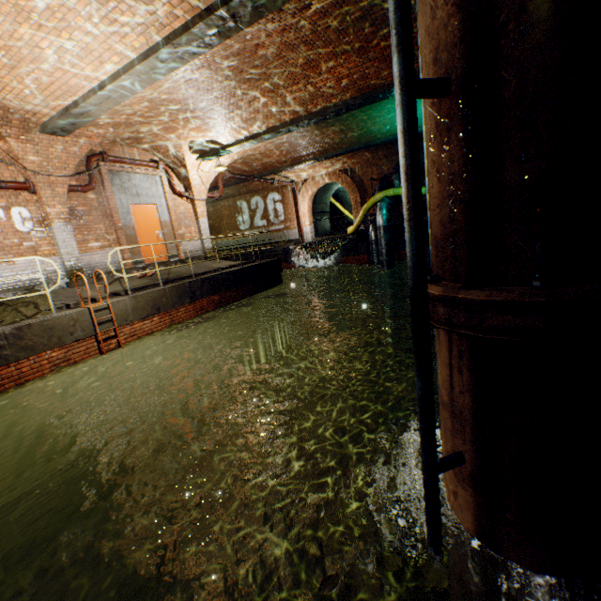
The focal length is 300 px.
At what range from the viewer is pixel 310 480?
7.90 meters

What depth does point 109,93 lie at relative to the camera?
6.12 metres

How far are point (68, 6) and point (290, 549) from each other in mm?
10114

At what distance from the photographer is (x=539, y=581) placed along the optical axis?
177cm

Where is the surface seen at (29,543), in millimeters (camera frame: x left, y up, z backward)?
(5438, -4872, -6031)

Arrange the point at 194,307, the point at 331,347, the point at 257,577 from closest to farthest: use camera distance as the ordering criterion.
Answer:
the point at 257,577
the point at 194,307
the point at 331,347

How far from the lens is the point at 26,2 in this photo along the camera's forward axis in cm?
430

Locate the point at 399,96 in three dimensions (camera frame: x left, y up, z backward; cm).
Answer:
(-47, 97, -142)

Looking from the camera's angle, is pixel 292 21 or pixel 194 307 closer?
pixel 292 21

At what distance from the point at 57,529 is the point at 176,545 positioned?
8.38 feet

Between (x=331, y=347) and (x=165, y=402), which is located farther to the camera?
(x=331, y=347)

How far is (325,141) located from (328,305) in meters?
9.69

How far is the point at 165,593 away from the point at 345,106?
12060 mm

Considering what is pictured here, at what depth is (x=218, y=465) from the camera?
27.9 feet

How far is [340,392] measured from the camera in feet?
38.3

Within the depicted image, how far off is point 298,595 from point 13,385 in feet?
22.3

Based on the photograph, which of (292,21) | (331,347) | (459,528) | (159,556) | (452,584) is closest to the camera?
(459,528)

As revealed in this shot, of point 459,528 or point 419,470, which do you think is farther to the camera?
point 419,470

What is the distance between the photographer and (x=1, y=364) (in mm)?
5820

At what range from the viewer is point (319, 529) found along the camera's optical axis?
641cm

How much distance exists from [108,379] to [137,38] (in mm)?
7189

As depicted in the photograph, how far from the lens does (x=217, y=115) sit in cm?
893

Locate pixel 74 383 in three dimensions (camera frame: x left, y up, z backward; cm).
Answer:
(521, -192, -693)
